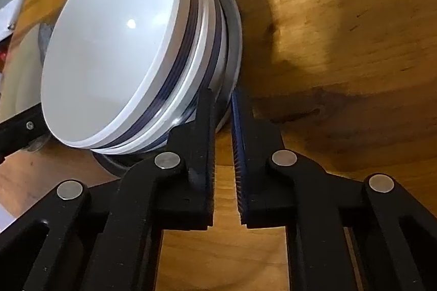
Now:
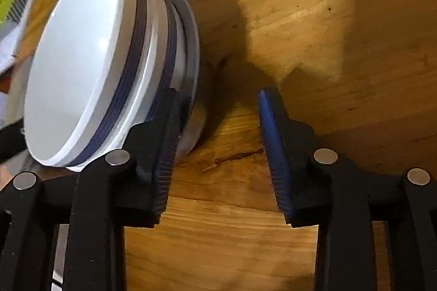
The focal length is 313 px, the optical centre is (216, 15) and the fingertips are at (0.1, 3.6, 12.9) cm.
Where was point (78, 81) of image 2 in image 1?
[108, 61]
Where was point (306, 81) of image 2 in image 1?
[359, 44]
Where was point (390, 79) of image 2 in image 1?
out of view
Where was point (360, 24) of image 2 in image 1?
out of view
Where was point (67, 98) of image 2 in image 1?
[95, 80]
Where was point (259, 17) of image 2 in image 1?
out of view
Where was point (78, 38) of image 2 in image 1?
[109, 15]
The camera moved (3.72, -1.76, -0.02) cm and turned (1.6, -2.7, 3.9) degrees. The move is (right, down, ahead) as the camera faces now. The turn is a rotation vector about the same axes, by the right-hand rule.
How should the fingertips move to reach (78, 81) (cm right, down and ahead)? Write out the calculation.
In image 1: (108, 61)
Lens distortion: too large to triangulate
Estimated depth: about 17.1 cm
Right of the camera: about -8.3 cm
Down from the camera: about 3.9 cm
From the fingertips = (right, down, depth) - fingertips = (-8.3, 3.9, 17.1) - (0.1, 3.6, 12.9) = (-8.4, 0.3, 4.2) cm
If I closed now, would that point be between the fingertips? no
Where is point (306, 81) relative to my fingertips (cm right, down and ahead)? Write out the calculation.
In image 1: (359, 44)
Lens distortion: too large to triangulate
Estimated depth: about 13.8 cm
Right of the camera: about 4.1 cm
Down from the camera: about 3.0 cm
From the fingertips = (right, down, depth) - fingertips = (4.1, 3.0, 13.8) - (0.1, 3.6, 12.9) = (4.0, -0.6, 0.9) cm
If I closed now, would that point be between the fingertips? maybe
